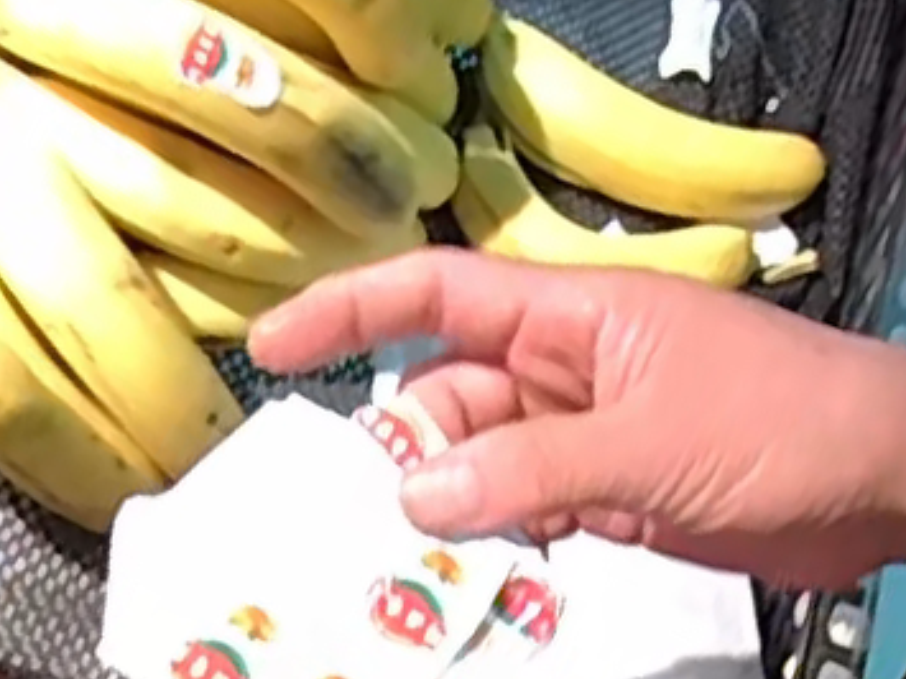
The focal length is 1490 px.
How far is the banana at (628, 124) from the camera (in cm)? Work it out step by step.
Endpoints: (482, 55), (815, 192)
Actual size ≈ 16.2 cm
Size in pixels = √((815 - 482)² + (192 - 55)²) = 360 px
Depth = focal length · actual size / size in pixels = 1490 · 16.2 / 360 = 67.0 cm
